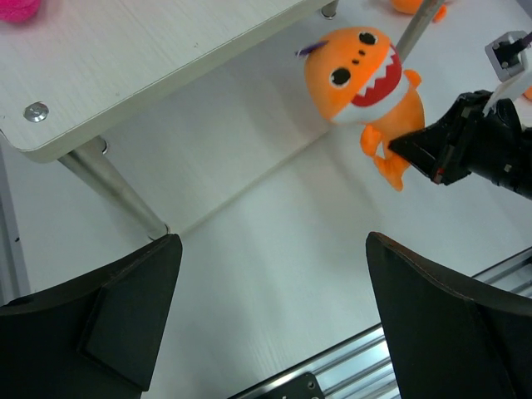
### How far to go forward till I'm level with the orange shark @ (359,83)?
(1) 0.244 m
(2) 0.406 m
1

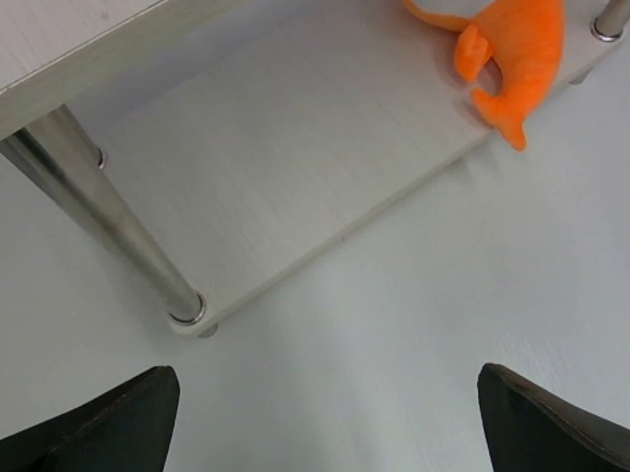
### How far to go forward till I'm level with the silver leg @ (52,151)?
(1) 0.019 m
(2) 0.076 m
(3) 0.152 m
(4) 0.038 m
2

